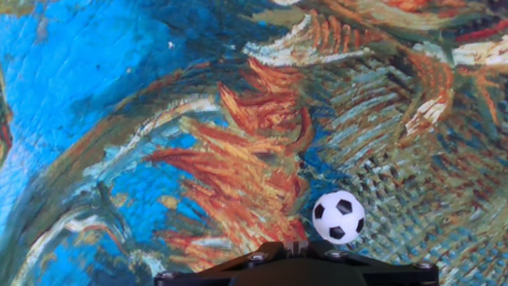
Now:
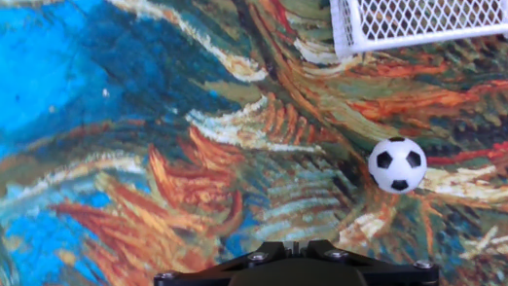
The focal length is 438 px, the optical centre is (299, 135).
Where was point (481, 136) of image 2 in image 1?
out of view
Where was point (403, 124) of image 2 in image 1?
[440, 7]
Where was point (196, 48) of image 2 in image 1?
out of view
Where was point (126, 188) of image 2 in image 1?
[206, 126]
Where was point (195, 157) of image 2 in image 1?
[259, 84]
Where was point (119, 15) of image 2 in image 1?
out of view
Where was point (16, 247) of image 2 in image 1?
[123, 203]
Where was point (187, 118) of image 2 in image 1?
[244, 51]
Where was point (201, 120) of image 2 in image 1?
[257, 50]
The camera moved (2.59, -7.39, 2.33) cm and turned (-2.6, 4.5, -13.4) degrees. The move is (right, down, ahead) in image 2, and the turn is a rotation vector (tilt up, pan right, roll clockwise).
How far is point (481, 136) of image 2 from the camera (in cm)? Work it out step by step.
Same point in image 1: out of view, so can't triangulate
Estimated depth ≈ 29.5 cm
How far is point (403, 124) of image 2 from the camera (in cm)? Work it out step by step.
Same point in image 1: (440, 7)
Lens distortion: small
Corrected for the turn = (440, 7) rotated by (2.6, -4.5, 13.4) degrees = (432, 21)
Disparity in y = 21 - 124 = -103 px
Pixels from centre = 21 - 135 = -114 px
Depth = (focal length × move down - pixels from centre × move ahead) / disparity = (438 × (-7.39) - (-114) × 2.33) / (-103) = (-3236.82 - (-265.62)) / (-103) = -2971.2 / (-103) = 28.8 cm
